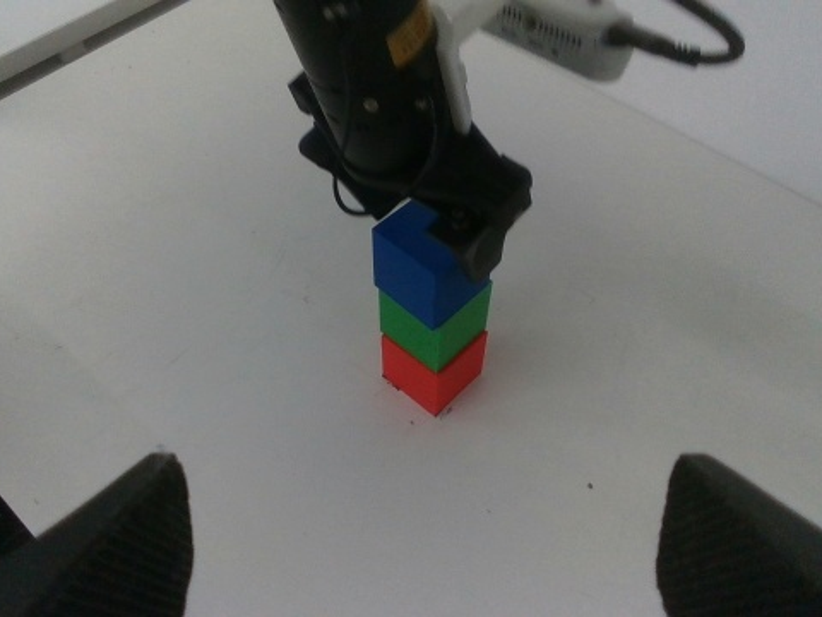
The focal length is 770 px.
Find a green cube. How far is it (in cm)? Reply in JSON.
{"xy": [435, 345], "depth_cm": 46.2}
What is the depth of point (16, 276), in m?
0.603
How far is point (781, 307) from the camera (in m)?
0.578
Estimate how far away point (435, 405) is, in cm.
51.6
